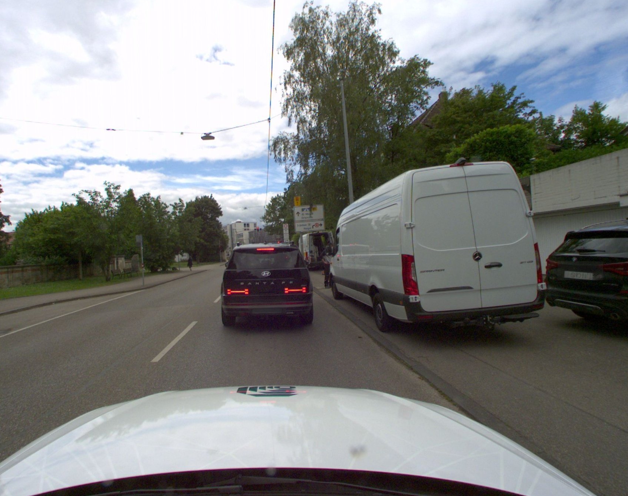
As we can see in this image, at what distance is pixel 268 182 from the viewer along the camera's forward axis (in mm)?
24356

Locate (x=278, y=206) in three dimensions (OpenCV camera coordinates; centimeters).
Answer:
(-684, -737, 6410)

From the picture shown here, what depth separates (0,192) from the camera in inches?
1699

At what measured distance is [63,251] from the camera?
24.5 meters

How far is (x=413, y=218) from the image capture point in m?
5.43

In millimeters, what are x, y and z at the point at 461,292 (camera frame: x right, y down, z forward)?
(1998, 613, 5396)

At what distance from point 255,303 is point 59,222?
23.4 m

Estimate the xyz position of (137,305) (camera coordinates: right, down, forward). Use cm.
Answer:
(-574, 185, 1094)

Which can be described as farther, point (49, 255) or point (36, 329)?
point (49, 255)

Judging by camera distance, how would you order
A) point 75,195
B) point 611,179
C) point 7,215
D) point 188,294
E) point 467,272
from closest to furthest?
1. point 467,272
2. point 611,179
3. point 188,294
4. point 75,195
5. point 7,215

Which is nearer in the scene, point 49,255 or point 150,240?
point 49,255

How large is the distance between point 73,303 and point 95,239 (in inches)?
423

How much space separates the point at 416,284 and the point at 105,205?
21.8 metres

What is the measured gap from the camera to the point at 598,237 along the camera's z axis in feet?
19.6

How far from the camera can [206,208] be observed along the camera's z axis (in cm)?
5826

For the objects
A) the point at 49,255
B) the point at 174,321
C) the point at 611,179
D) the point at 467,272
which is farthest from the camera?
the point at 49,255

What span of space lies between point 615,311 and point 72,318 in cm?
1138

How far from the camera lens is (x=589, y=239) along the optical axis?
637 cm

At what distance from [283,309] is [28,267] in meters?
23.8

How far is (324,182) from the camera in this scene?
22.2m

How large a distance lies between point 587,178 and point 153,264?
30767 millimetres

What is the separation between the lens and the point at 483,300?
5443 mm

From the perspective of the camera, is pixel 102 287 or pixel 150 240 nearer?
pixel 102 287
